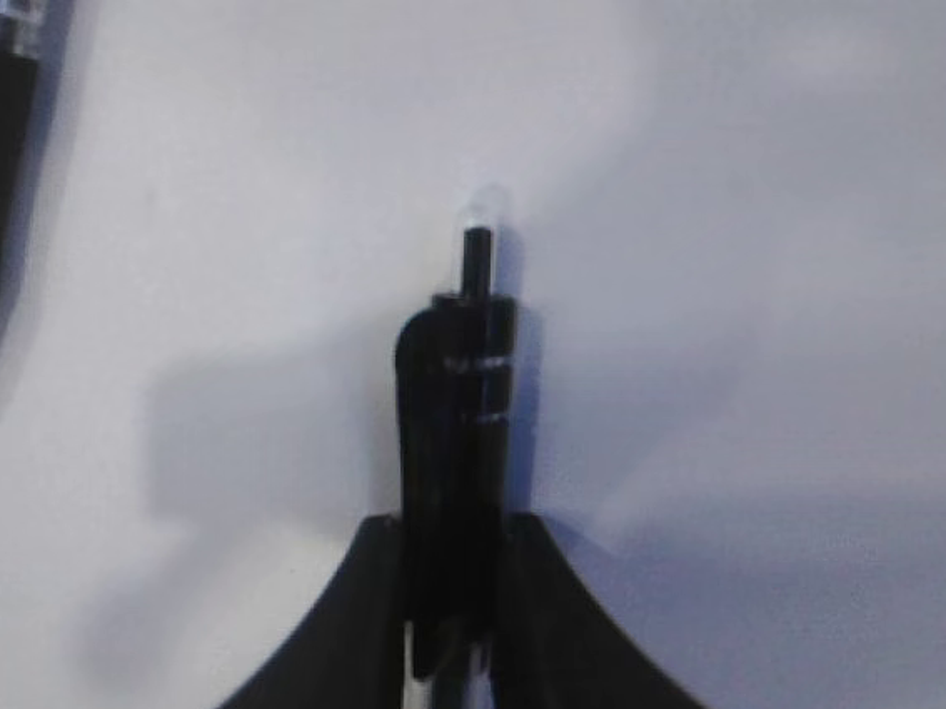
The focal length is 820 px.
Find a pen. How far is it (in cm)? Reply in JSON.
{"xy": [456, 349], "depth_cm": 10.4}
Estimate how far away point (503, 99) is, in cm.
10.8
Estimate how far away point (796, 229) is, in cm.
10.9
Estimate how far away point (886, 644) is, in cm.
11.9
